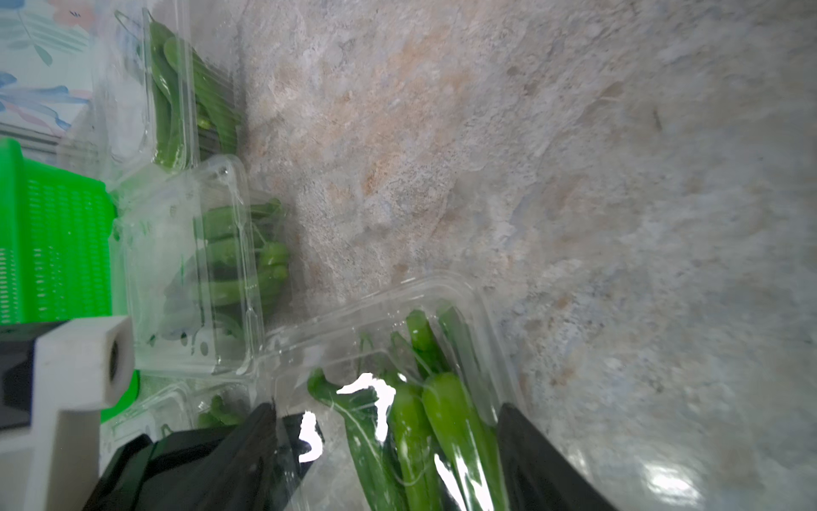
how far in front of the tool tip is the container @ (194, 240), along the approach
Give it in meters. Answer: To be level with the container @ (194, 240), the gripper must still advance 0.095 m.
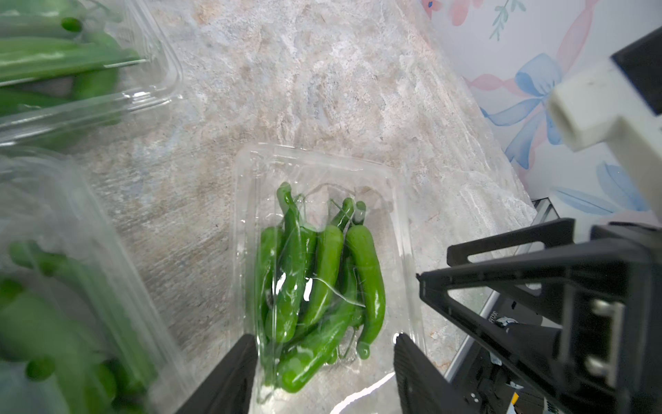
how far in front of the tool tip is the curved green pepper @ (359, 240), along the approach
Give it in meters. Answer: To be level with the curved green pepper @ (359, 240), the gripper must still advance 0.098 m.
